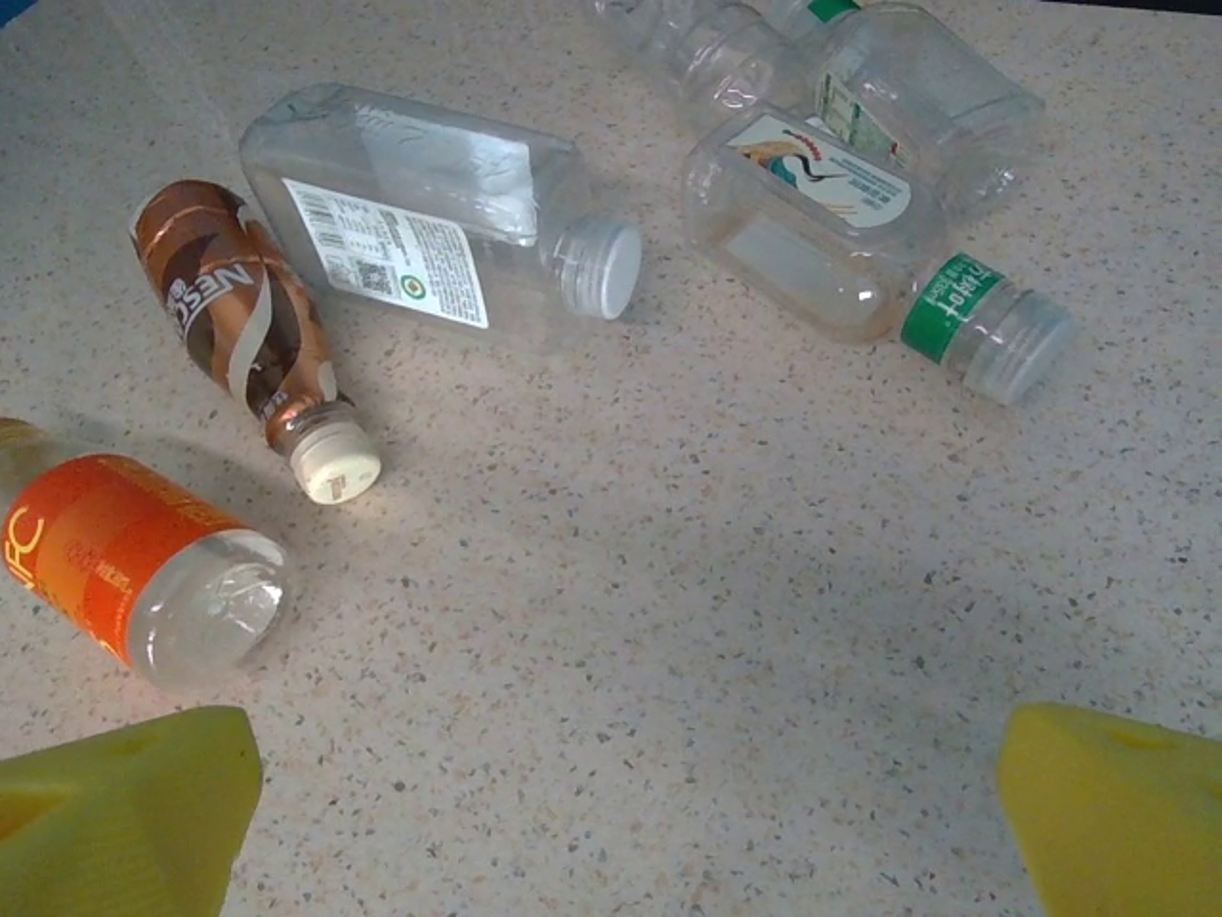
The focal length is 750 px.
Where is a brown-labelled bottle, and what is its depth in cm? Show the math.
Pixel: (239, 308)
Edge pixels: (205, 372), (315, 310)
Size in the image = √((315 - 205)² + (372 - 310)²) = 126 px
True size ≈ 5.1 cm
Depth = focal length × true size / size in the image = 750 × 5.1 / 126 = 30.4 cm
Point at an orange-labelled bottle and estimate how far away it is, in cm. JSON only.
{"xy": [115, 554], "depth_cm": 23.6}
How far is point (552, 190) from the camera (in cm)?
28.1
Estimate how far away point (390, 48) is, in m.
0.48
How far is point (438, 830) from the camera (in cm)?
24.3
